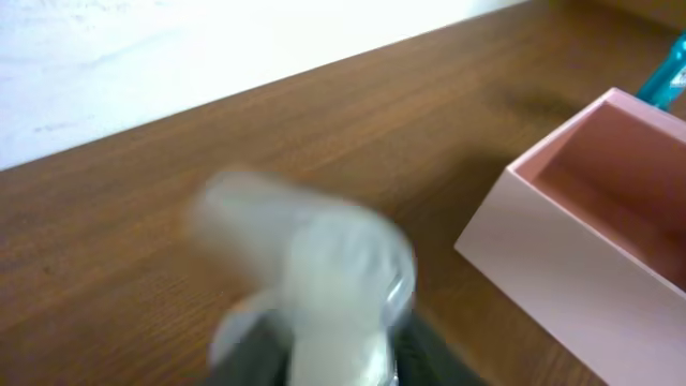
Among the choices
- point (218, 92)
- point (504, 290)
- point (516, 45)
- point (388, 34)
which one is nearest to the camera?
point (504, 290)

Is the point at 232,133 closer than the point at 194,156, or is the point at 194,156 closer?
the point at 194,156

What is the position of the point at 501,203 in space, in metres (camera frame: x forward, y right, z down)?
(0.233, 0.105, 0.006)

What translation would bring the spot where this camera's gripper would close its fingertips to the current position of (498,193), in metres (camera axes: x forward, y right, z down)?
(0.135, 0.104, -0.034)

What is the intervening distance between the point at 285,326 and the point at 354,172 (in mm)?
262

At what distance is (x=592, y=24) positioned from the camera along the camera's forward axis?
0.705 metres

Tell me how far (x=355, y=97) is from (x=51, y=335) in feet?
1.160

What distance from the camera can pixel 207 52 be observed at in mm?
348

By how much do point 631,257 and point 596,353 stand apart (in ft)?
0.273

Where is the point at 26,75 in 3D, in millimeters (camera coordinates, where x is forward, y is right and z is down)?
(263, -242, -90)

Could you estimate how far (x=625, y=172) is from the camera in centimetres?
32.8

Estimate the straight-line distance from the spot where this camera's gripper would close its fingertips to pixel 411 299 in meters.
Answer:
0.171

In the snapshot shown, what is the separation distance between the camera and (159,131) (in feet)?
1.136

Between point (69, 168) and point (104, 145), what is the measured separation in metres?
0.037

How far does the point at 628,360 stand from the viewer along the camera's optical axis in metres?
0.212

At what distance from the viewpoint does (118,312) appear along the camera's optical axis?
227mm

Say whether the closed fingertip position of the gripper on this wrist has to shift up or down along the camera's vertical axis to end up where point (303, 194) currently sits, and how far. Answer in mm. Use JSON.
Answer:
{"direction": "up", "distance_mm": 33}

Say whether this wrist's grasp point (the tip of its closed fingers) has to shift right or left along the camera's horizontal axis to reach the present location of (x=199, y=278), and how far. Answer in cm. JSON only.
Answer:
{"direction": "left", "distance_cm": 10.2}

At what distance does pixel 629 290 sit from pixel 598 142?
0.633 ft

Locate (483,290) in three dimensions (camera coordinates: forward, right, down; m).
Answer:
(0.268, 0.108, 0.074)

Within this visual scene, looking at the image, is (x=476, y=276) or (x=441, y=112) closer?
(x=476, y=276)

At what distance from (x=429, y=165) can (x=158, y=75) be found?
0.916 ft

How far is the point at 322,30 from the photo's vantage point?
430 millimetres

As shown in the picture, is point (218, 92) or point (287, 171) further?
point (218, 92)

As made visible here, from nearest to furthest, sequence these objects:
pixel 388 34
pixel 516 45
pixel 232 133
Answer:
pixel 232 133 → pixel 388 34 → pixel 516 45

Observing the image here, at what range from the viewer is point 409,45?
537 mm

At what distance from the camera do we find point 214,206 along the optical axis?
0.959 feet
